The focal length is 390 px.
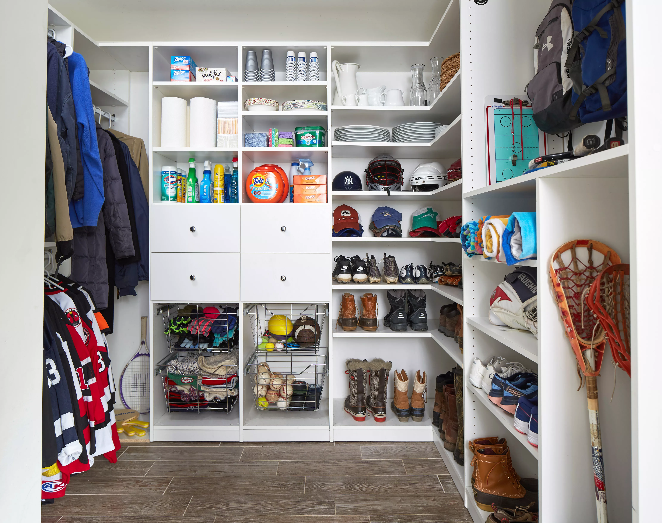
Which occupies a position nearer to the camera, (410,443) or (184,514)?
(184,514)

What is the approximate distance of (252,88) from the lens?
241 centimetres

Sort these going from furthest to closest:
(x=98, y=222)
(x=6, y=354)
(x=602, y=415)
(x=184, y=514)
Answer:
(x=98, y=222) > (x=184, y=514) > (x=602, y=415) > (x=6, y=354)

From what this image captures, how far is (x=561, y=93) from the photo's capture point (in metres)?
1.36

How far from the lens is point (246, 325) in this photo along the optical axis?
2506 millimetres

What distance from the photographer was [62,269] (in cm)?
251

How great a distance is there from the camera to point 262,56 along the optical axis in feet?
7.88

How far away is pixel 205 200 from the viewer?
2391 millimetres

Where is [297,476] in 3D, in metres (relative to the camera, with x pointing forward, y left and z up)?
(1.95, 0.17, -1.08)

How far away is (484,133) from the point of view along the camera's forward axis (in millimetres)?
1721

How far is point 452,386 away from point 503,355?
48 centimetres

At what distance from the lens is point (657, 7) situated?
0.74 meters

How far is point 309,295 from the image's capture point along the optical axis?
2320mm

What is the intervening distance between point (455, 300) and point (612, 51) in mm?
1140

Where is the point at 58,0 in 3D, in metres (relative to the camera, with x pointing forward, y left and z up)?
(2.10, 1.48, 1.42)

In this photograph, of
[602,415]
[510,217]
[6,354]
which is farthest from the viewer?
[510,217]

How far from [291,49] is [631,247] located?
7.23 feet

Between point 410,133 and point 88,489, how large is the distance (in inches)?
101

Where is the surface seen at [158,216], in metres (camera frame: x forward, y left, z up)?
(2.31, 1.03, 0.27)

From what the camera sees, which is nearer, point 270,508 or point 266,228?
point 270,508

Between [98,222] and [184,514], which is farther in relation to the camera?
[98,222]

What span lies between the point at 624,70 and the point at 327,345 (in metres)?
2.16

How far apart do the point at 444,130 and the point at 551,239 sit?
1281mm
